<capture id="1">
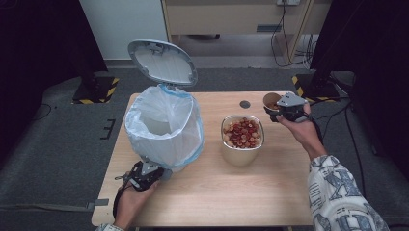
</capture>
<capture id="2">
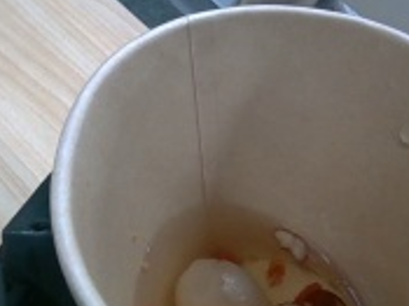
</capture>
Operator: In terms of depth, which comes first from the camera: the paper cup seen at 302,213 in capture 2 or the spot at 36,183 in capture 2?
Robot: The paper cup seen at 302,213 in capture 2.
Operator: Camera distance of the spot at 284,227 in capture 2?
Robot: 136 millimeters.
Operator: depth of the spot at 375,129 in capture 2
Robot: 100 millimeters.
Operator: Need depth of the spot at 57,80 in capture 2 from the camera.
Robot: 327 millimeters.
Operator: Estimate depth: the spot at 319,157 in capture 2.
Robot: 115 millimeters.
